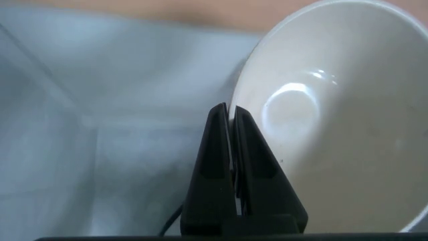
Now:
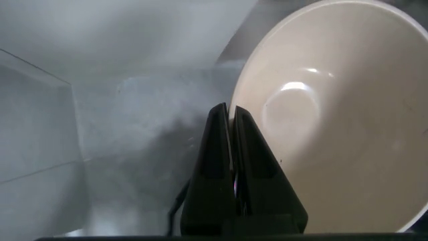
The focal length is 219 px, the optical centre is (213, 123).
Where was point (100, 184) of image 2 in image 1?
[103, 206]
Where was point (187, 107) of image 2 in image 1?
[183, 152]
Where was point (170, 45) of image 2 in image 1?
[181, 113]
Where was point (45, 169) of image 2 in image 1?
[75, 185]
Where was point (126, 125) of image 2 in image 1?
[133, 160]
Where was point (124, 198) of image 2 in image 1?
[119, 221]
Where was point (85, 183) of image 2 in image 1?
[91, 204]
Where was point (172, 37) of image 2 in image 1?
[184, 110]
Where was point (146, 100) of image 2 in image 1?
[152, 143]
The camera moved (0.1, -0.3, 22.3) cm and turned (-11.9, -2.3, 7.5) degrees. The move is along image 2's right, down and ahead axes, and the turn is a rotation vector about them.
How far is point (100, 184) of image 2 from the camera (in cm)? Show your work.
Match in image 1: (103, 206)
Lens distortion: small
Without the rotation = (103, 206) rotated by (11.9, 2.3, -7.5) degrees = (128, 168)
Parallax in x = 128 − 100 = 28 px
Pixels from centre = 128 − 213 = -85 px
Depth = (focal length × move right − pixels from centre × move ahead) / parallax = (219 × 0.1 − (-85) × 22.3) / 28 = (21.9 − (-1895.5)) / 28 = 1917.4 / 28 = 68.5 cm
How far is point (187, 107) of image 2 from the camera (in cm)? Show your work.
Match in image 1: (183, 152)
Lens distortion: small
Without the rotation = (183, 152) rotated by (11.9, 2.3, -7.5) degrees = (193, 109)
Parallax in x = 193 − 187 = 6 px, too small to triangulate
Depth ≈ 76.3 cm
